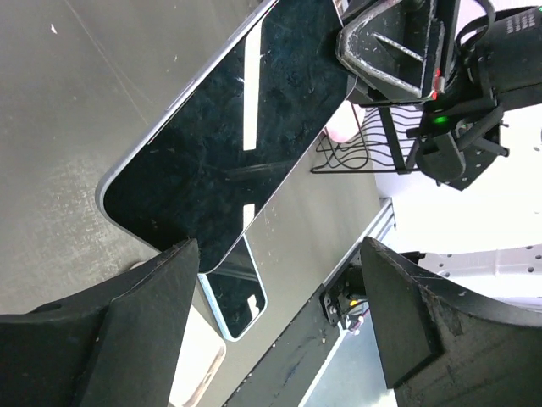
So how far away from us is the spot at pixel 436,58 in this picture? Tell me briefly.
Answer:
Somewhere near 21.1 cm.
Give the depth of the spot at pixel 146,194 relative to the camera. Answer in a sentence.
Answer:
The camera is 12.2 cm from the spot at pixel 146,194.
camera to the spot at pixel 74,141 distance pls
Tell me briefly.
Answer:
Maybe 26.2 cm.
Which one is closer up, the spot at pixel 423,289 or the spot at pixel 380,333? Answer in a sentence.
Answer:
The spot at pixel 423,289 is the nearer one.
